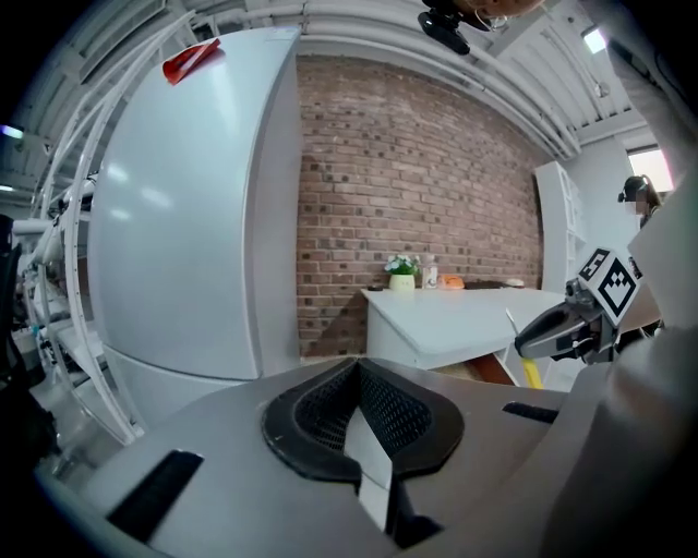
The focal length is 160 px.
If you measured from the camera, would the spot at (244, 287) or the spot at (394, 222) be closer? Answer in a sentence.
Comparing how far the spot at (244, 287) and the spot at (394, 222) are from the camera, the nearer is the spot at (244, 287).
What is the distance between the spot at (465, 310) and the spot at (396, 180), measured point to point? Answer in a sentence.
Measured in 3D, the distance from the spot at (465, 310) to the spot at (396, 180) is 74.1 centimetres.
Camera distance of the spot at (396, 180)? Answer in a sentence.
From the viewpoint of this photo, the spot at (396, 180) is 81.9 centimetres away.
what is distance of the spot at (497, 207) to the camera
Answer in a sentence.
The depth of the spot at (497, 207) is 94.4 centimetres.
the depth at the spot at (465, 310)? Answer in a sentence.
In this image, the depth of the spot at (465, 310) is roughly 47.4 centimetres.
how far the spot at (326, 257) from the spot at (244, 287)
Answer in a sentence.
Going straight from the spot at (326, 257) to the spot at (244, 287) covers 61.5 centimetres.
How far is the spot at (326, 257) from me, looking through this camera? Answer in a sentence.
The spot at (326, 257) sits 81.1 centimetres from the camera.
